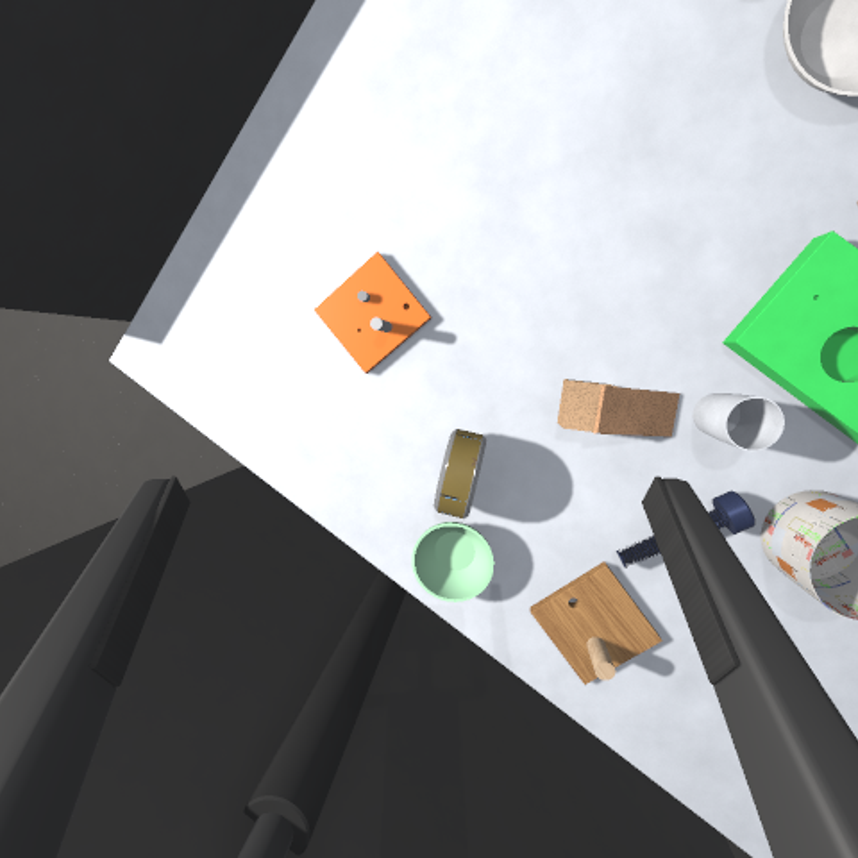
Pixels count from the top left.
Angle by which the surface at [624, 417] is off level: 33°
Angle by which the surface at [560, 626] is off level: 0°
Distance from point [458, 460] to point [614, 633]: 0.26 m
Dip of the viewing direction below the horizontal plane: 79°
